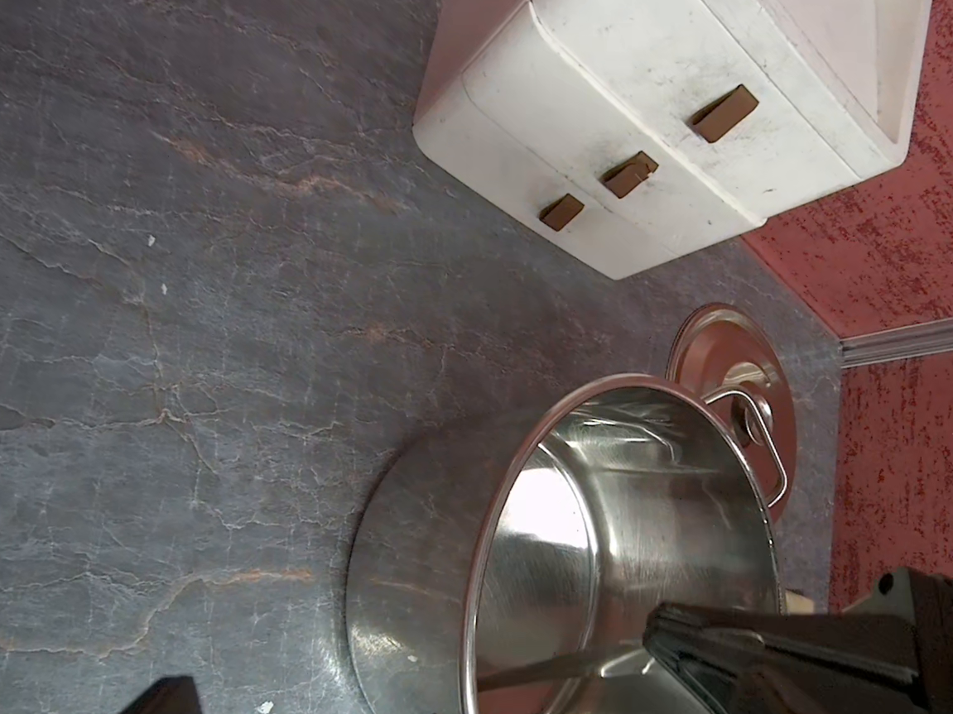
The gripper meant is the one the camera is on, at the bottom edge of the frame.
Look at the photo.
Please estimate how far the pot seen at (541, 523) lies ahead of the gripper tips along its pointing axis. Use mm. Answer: About 322 mm
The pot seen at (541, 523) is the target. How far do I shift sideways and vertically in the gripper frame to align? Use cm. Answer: Right: 6.5 cm, down: 23.5 cm
